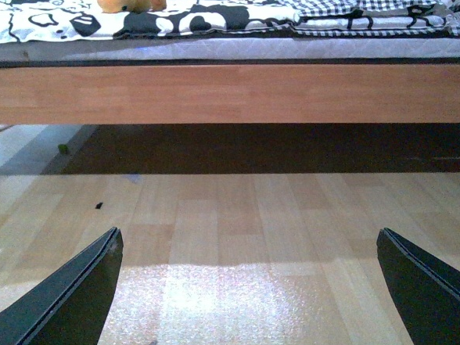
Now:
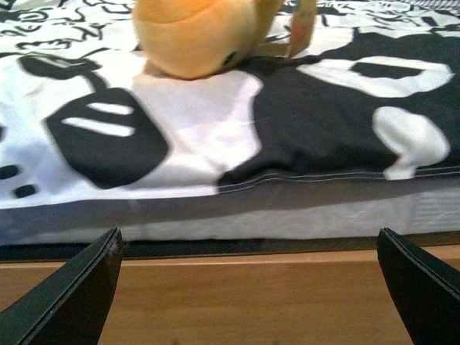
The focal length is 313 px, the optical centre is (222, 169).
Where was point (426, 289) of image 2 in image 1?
on the gripper
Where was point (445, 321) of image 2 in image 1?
on the gripper
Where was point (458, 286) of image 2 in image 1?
on the gripper
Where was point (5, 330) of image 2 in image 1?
on the gripper
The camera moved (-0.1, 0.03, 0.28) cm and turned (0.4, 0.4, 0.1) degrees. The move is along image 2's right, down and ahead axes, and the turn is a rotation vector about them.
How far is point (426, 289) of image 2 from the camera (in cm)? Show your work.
In image 1: it moves with the camera, so can't triangulate
Depth ≈ 7.8 cm
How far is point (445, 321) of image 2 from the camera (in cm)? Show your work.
In image 1: it moves with the camera, so can't triangulate
Depth ≈ 7.3 cm
